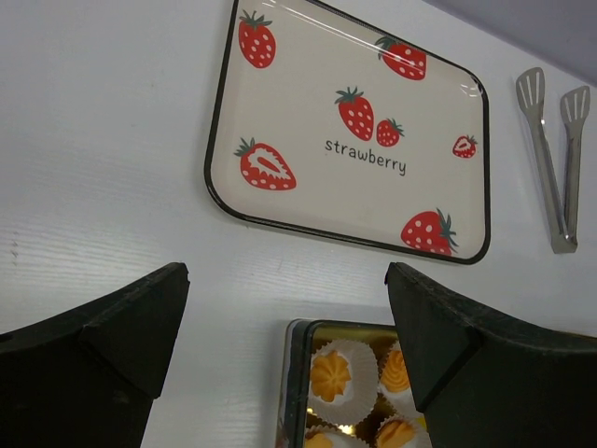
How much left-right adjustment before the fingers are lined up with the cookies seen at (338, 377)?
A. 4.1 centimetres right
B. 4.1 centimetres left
A

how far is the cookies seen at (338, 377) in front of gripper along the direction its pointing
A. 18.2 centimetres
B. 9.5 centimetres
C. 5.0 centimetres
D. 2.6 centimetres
D

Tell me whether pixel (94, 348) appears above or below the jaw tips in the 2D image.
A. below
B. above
A

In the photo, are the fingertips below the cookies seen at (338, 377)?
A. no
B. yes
A

